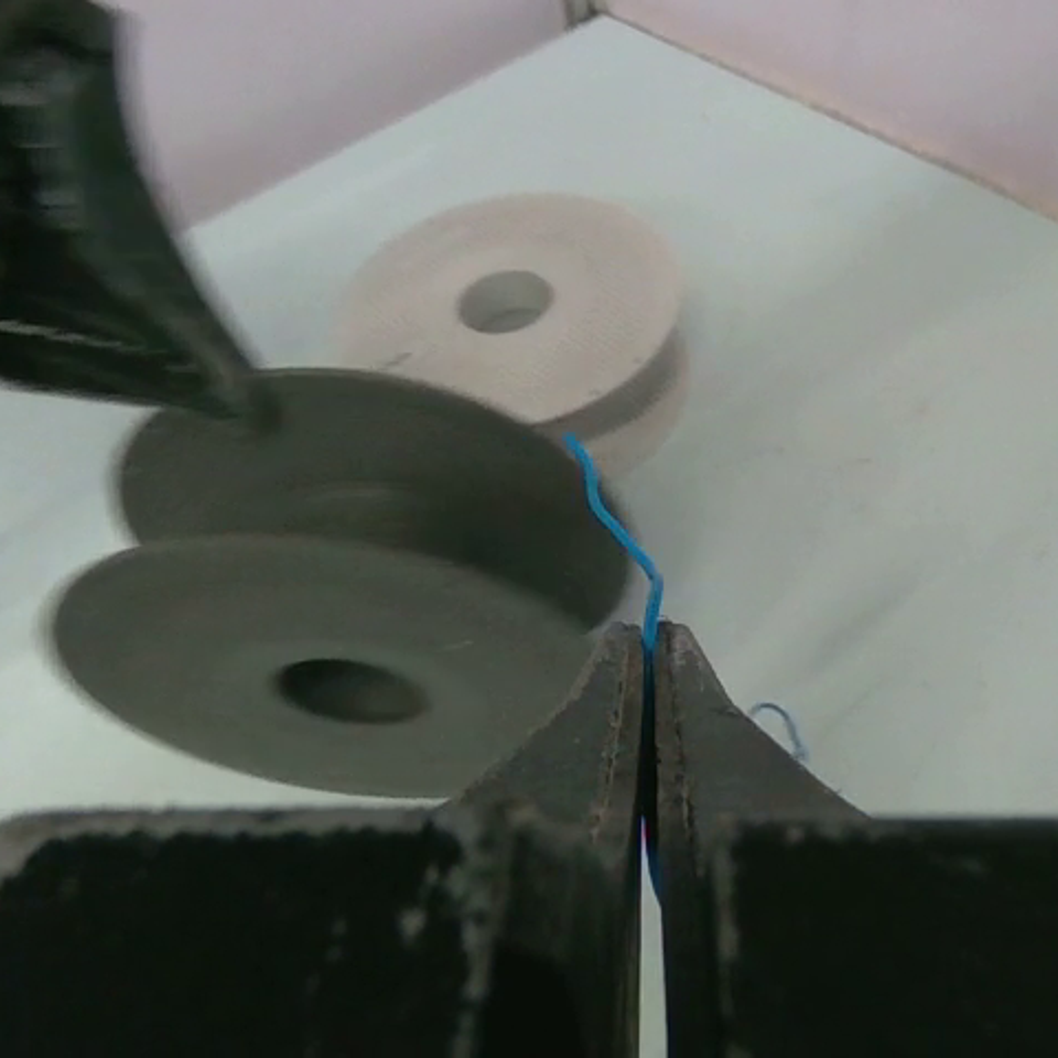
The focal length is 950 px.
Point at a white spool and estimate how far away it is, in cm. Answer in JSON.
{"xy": [512, 307], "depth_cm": 56.4}
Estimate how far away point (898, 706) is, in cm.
43.7
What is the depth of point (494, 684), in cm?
31.9
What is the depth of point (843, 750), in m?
0.427
